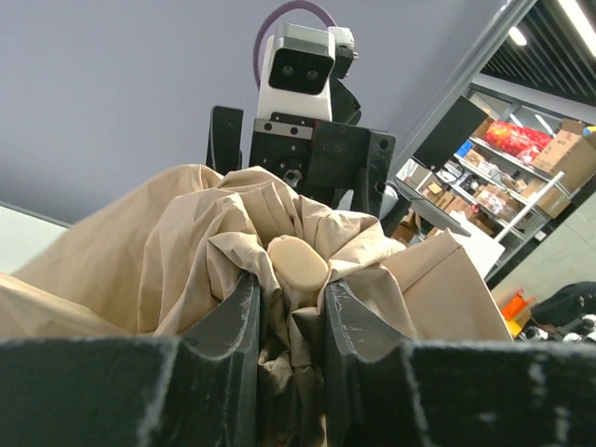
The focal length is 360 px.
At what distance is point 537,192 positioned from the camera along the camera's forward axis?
3825 mm

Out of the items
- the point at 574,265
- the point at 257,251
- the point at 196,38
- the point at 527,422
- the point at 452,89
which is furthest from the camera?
the point at 574,265

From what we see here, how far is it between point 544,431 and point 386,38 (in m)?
0.826

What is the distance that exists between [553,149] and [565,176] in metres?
0.308

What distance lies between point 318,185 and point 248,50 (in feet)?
1.644

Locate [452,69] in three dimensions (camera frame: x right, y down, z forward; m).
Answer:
(0.342, -0.342, 0.814)

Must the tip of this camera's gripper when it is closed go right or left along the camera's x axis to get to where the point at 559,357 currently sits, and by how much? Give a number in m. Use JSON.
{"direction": "right", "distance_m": 0.025}

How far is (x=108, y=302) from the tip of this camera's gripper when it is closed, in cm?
8.2

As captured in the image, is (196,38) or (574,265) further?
(574,265)

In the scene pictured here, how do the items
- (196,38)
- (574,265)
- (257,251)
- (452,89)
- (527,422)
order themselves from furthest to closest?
(574,265) > (452,89) > (196,38) > (257,251) > (527,422)

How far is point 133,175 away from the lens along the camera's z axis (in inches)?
30.01

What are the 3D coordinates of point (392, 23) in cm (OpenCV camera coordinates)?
(18.5, -39.6, 72.5)

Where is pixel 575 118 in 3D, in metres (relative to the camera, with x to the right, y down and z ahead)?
(2.917, -1.078, 3.803)

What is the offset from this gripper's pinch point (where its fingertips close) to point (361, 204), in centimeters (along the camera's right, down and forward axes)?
(4.6, -3.0, 11.4)

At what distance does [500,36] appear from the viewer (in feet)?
2.544

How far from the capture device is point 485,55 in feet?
2.592

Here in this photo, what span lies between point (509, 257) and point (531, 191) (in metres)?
0.755

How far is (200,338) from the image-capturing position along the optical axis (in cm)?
7.5

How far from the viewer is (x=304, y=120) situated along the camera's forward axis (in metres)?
0.283

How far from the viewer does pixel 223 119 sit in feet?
0.817

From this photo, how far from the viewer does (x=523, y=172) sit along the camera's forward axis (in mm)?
3982

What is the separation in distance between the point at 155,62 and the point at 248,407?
71.2cm

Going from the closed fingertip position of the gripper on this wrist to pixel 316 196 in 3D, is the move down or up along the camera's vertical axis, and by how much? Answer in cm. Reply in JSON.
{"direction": "up", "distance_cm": 3.9}

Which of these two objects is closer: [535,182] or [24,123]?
[24,123]

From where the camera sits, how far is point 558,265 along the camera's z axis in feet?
12.882

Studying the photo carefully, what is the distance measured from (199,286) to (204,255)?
0.011 m

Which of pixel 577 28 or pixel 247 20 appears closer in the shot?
pixel 247 20
